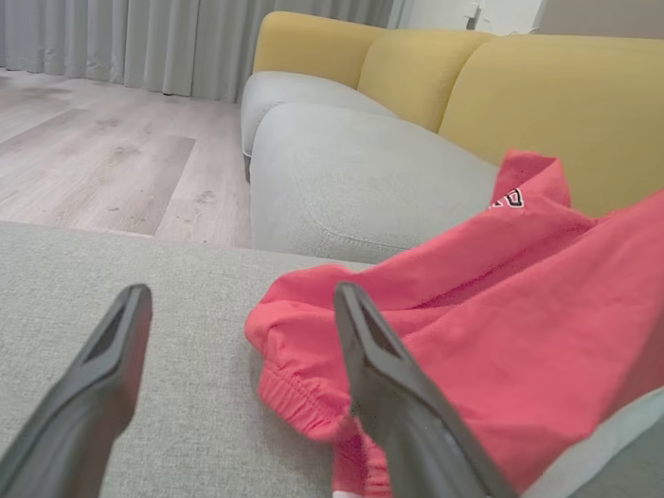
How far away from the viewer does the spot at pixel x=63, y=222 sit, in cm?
113.9

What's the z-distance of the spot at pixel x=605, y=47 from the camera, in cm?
108.8

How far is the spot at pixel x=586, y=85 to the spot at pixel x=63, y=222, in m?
1.260

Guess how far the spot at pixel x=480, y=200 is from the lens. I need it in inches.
30.6

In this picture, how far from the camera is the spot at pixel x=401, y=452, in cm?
7.7

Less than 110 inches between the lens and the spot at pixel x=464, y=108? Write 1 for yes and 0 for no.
1

